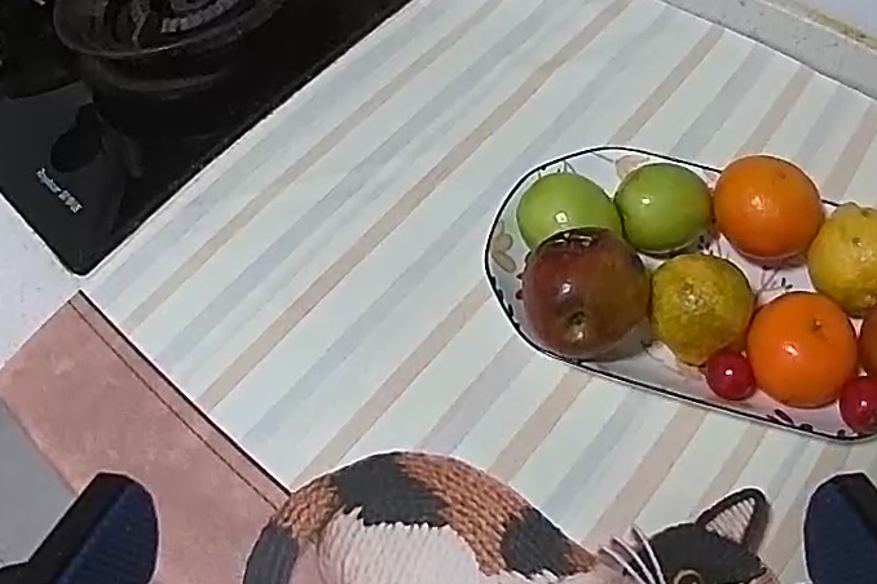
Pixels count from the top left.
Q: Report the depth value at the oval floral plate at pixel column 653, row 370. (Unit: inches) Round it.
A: 16 in
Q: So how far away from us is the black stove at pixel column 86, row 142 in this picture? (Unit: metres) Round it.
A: 0.57 m
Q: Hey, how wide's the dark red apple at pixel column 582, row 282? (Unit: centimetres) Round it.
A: 6 cm
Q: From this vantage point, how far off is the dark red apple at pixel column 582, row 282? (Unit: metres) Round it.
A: 0.38 m
